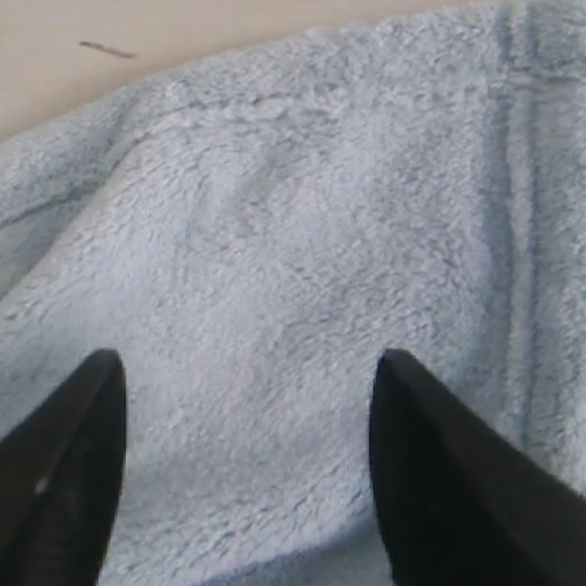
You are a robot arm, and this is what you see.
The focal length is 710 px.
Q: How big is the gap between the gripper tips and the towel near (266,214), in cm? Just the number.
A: 6.7
